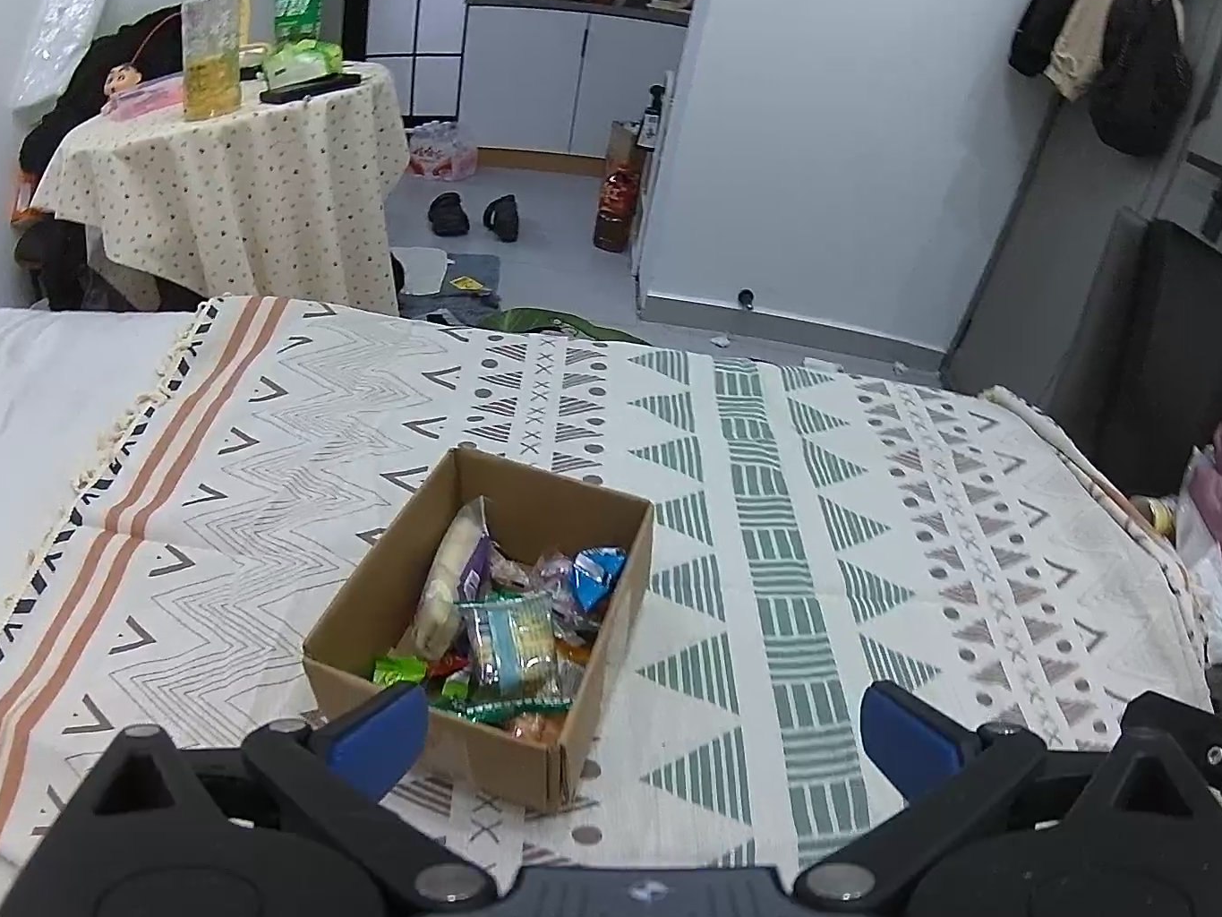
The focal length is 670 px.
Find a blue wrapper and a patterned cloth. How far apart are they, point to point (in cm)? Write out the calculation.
Blue wrapper: at (597, 569), depth ≈ 40.6 cm
Patterned cloth: at (845, 533), depth ≈ 58.5 cm
Offset in the image plane ≈ 21.1 cm
Depth offset = 58.5 − 40.6 = 17.9 cm
Straight-line distance = √(offset in the image plane² + depth offset²) = √(21.1² + 17.9²) = 27.7 cm
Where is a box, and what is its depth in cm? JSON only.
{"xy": [537, 513], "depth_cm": 45.8}
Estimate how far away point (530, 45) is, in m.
2.019
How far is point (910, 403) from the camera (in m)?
0.753
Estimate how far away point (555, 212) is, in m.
2.096
